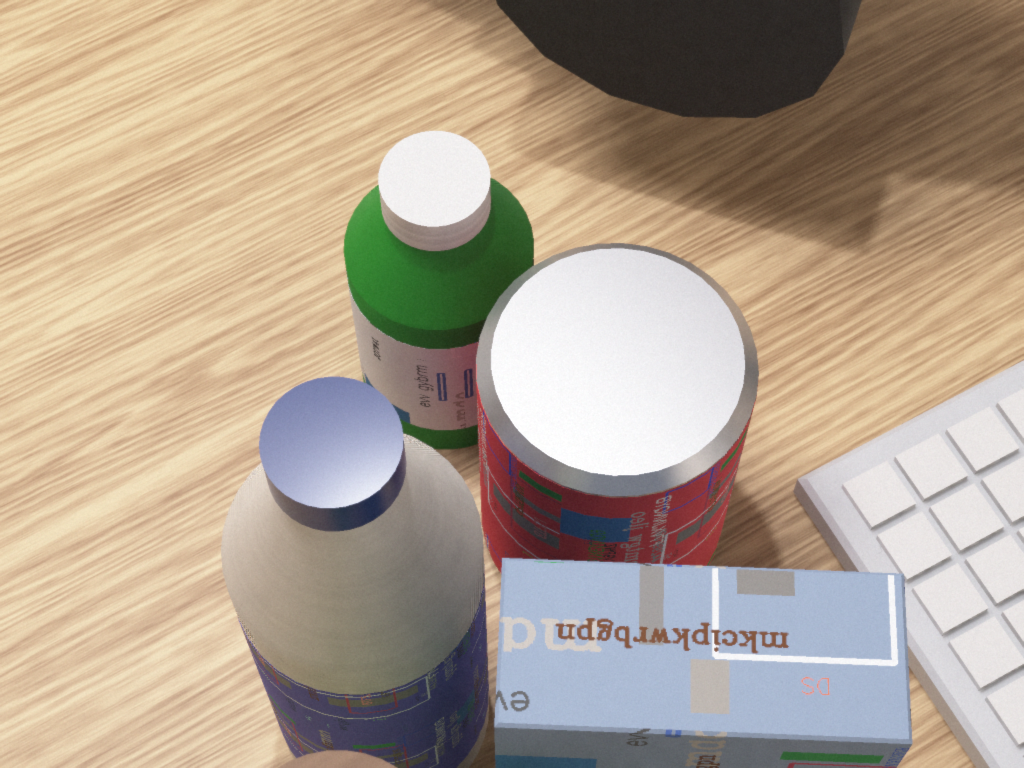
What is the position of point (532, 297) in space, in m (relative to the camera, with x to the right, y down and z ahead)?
(0.005, -0.023, 0.514)

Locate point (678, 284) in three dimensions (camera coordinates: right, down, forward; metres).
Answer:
(0.044, -0.026, 0.515)

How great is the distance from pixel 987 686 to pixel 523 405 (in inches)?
6.77

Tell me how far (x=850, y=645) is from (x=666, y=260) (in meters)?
0.145

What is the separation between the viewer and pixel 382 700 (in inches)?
18.40

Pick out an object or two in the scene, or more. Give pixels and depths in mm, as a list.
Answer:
- bottle [361, 582]: 427 mm

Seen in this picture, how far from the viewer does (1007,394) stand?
608 millimetres

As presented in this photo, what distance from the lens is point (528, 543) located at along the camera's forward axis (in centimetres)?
54.5

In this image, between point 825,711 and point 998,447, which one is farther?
point 998,447

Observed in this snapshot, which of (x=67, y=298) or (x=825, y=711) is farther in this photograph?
(x=67, y=298)

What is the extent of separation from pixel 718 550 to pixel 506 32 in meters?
0.205

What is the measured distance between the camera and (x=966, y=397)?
607 mm

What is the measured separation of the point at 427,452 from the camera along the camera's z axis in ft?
1.496

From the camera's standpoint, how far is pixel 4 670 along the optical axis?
0.583 m

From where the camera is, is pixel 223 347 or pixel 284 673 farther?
pixel 223 347

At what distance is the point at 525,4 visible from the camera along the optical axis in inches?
22.86

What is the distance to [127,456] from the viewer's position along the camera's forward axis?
2.014 ft

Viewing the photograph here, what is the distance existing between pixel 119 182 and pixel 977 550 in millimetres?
306
